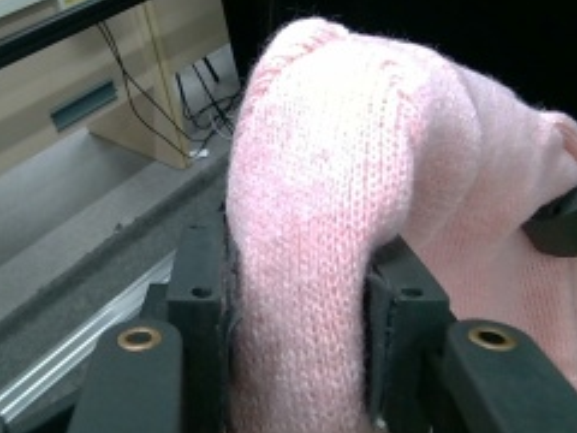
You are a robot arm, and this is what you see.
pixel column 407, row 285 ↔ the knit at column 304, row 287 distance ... 1.8 centimetres
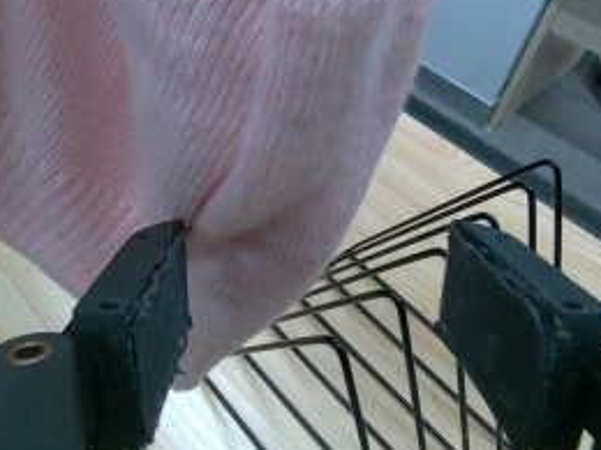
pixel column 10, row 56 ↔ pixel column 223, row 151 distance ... 7.0 centimetres
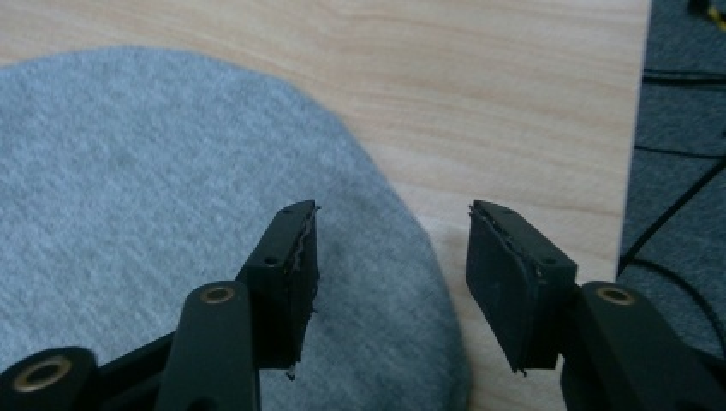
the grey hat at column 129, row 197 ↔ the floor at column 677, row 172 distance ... 108.4 centimetres
